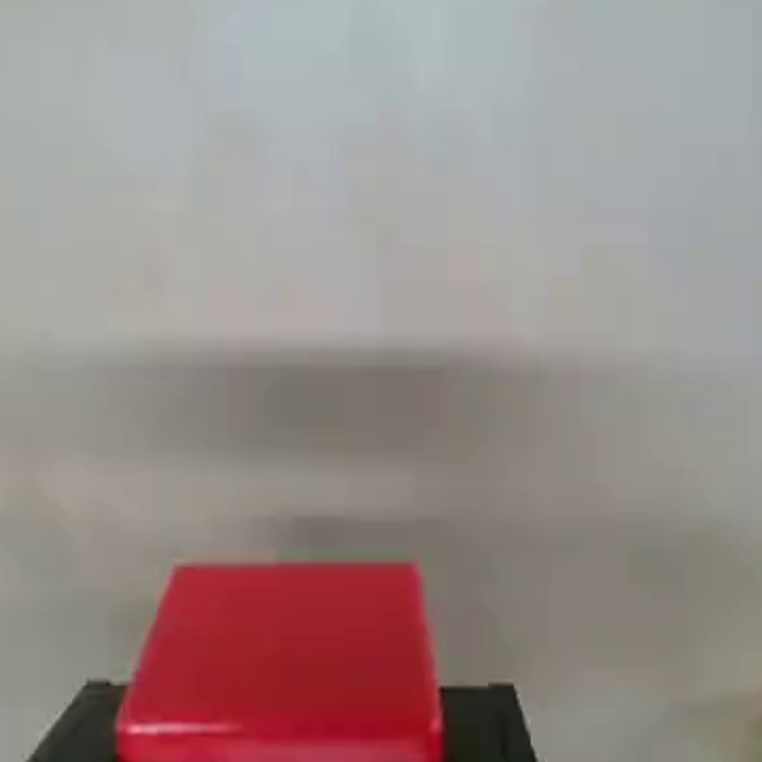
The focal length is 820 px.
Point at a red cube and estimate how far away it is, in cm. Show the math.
Position in the image: (281, 756)
Edge pixels: (122, 753), (440, 753)
Apparent span = 440 - 122 = 318 px
Real span ≈ 4.5 cm
Depth = focal length × real span / apparent span = 820 × 4.5 / 318 = 11.6 cm
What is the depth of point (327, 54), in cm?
21.1
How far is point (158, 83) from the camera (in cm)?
21.4
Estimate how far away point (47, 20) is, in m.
0.21
